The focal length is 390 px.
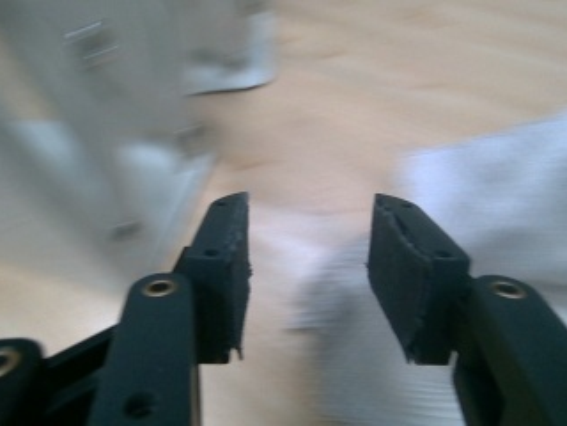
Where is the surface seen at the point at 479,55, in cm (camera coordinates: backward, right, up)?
(-22.8, 11.6, 9.3)

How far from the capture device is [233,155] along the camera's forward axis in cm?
19.8

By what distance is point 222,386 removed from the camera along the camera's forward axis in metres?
0.136

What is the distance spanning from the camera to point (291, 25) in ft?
0.858

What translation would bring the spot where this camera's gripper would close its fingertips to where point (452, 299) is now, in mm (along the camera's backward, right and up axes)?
(38, 25, -10)

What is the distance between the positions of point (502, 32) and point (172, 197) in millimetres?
223

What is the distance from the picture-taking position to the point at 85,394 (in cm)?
6.0

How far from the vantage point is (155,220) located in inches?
6.94

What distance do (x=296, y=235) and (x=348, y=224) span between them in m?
0.023

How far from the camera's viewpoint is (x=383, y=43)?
0.793 feet

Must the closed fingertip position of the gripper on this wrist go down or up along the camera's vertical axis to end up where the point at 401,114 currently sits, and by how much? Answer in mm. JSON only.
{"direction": "up", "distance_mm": 59}

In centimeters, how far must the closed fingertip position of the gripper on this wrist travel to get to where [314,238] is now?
5.4

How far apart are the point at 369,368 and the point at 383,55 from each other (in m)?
0.183

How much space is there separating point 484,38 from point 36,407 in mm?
278

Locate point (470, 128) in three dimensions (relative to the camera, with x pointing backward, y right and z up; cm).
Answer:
(-19.6, 9.5, 4.3)

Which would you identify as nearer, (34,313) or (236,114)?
(34,313)

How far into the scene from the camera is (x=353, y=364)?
0.449 ft

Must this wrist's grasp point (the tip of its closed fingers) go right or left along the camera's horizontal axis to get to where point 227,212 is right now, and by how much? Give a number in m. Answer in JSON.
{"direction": "left", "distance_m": 0.021}

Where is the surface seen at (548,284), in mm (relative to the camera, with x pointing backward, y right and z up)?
(-139, 96, -26)

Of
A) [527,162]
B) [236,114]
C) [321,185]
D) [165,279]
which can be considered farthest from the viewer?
[236,114]

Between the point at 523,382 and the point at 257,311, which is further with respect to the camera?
the point at 257,311

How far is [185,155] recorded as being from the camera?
20.1 cm

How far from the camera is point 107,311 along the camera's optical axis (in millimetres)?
155

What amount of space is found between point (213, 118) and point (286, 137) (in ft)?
0.147

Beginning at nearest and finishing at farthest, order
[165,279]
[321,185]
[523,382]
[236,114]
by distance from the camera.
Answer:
[523,382] → [165,279] → [321,185] → [236,114]

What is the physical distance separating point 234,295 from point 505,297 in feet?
0.165

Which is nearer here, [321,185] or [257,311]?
[257,311]
